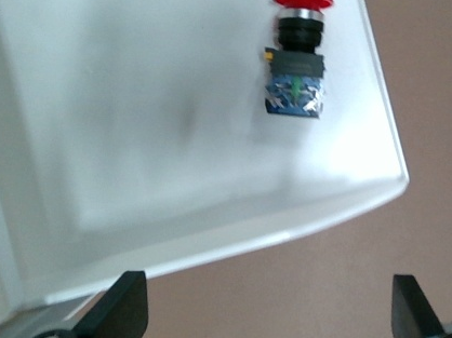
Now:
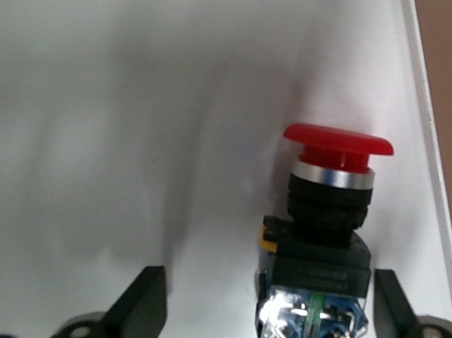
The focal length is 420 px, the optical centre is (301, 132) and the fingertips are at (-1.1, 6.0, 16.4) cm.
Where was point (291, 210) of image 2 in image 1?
[279, 39]
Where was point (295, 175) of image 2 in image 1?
[280, 17]
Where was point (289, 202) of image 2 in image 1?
[278, 36]
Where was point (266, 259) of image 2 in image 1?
[268, 66]
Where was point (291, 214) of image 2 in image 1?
[280, 42]
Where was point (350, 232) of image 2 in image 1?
[313, 47]
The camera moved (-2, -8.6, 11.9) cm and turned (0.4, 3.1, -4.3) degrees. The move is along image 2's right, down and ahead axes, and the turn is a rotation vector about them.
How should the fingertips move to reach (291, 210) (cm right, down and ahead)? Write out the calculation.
In image 1: (279, 39)
Lens distortion: small
With the camera's turn undone = (279, 39) rotated by (-0.4, -3.1, 4.3) degrees = (263, 39)
Shift in y = 39 - 210 = -171 px
Pixels from centre = 39 - 132 = -93 px
Depth = (focal length * move down - pixels from centre * move ahead) / shift = (420 * (-8.6) - (-93) * 11.9) / (-171) = (-3612 - (-1106.7)) / (-171) = -2505.3 / (-171) = 14.7 cm
Right of the camera = (x - centre x) * depth / focal length = (291 - 301) * 14.7 / 420 = -0.3 cm
Down from the camera = (y - centre y) * depth / focal length = (210 - 132) * 14.7 / 420 = 2.7 cm
From the fingertips = (right, down, depth) - fingertips = (-0.3, 2.7, 14.7) - (-1.1, 6.0, 16.4) = (0.8, -3.3, -1.7) cm
Would closing now pinch that exact spot? no
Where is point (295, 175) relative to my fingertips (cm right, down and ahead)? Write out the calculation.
In image 1: (280, 17)
Lens distortion: small
With the camera's turn undone = (280, 17) rotated by (-0.4, -3.1, 4.3) degrees = (266, 18)
Shift in y = 18 - 175 = -157 px
Pixels from centre = 18 - 132 = -114 px
Depth = (focal length * move down - pixels from centre * move ahead) / shift = (420 * (-8.6) - (-114) * 11.9) / (-157) = (-3612 - (-1356.6)) / (-157) = -2255.4 / (-157) = 14.4 cm
Right of the camera = (x - centre x) * depth / focal length = (295 - 301) * 14.4 / 420 = -0.2 cm
Down from the camera = (y - centre y) * depth / focal length = (175 - 132) * 14.4 / 420 = 1.5 cm
From the fingertips = (right, down, depth) - fingertips = (-0.2, 1.5, 14.4) - (-1.1, 6.0, 16.4) = (0.9, -4.5, -2.0) cm
Would closing now pinch that exact spot? no
